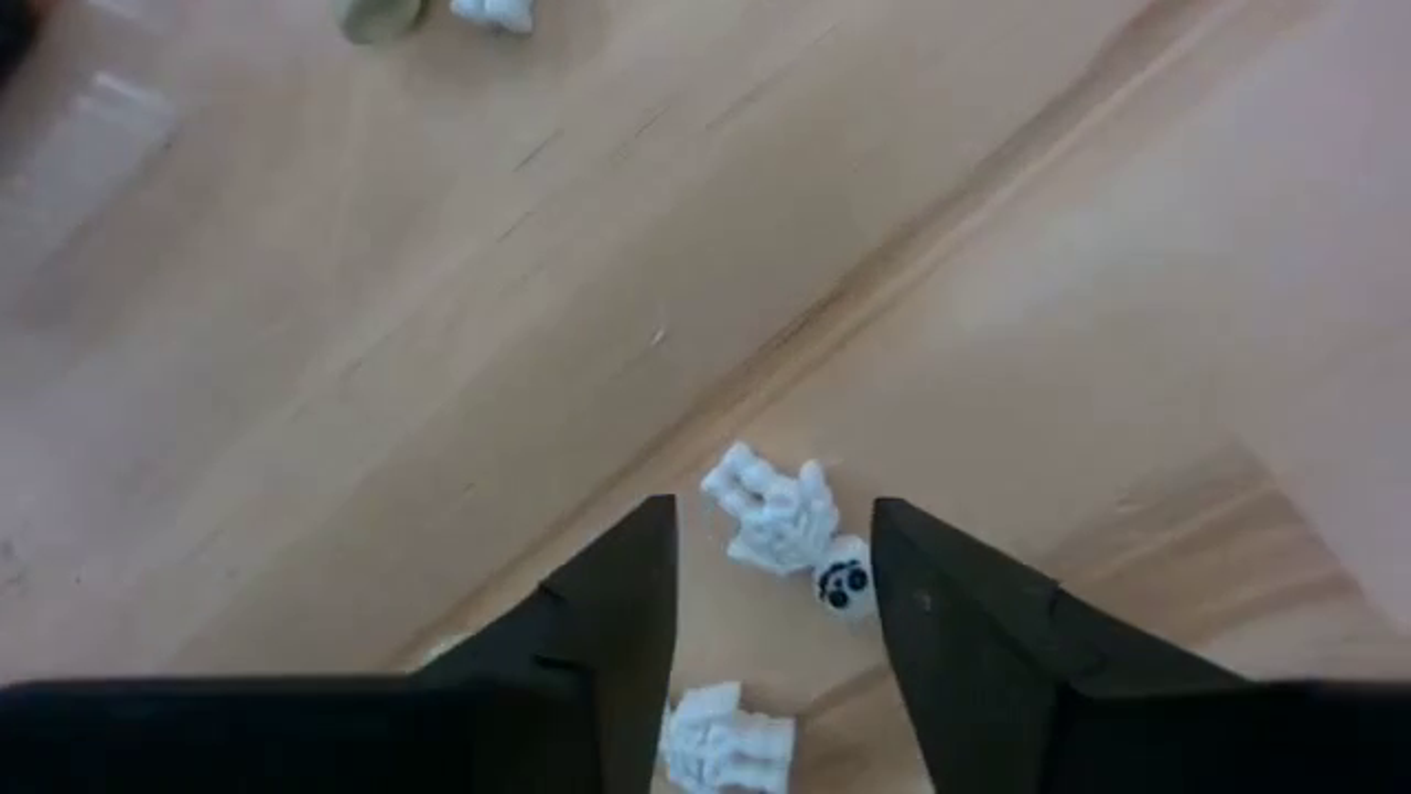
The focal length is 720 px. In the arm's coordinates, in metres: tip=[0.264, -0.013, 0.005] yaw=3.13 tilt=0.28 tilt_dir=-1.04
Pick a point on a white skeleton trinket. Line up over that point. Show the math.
White skeleton trinket: pixel (777, 512)
Where the gripper would land: (783, 502)
Offset right in the picture: about -0.002 m
Offset up in the picture: about -0.002 m
Picture right, in the arm's axes = (cos(yaw), sin(yaw)) = (cos(3.13), sin(3.13)) = (-1.000, 0.012)
Picture up, in the arm's axes = (-sin(yaw), cos(yaw)) = (-0.012, -1.000)
Move = offset right * picture right + offset up * picture up = -0.002 * (-1.000, 0.012) + (-0.002) * (-0.012, -1.000) = (0.002, 0.002) m
New position = tip + move = (0.264, -0.013) + (0.002, 0.002) = (0.266, -0.011) m
Length of the move = sqrt(0.002^2 + 0.002^2) = 0.003 m
Already lined up (within 0.02 m)? 0.003 < 0.02, so yes
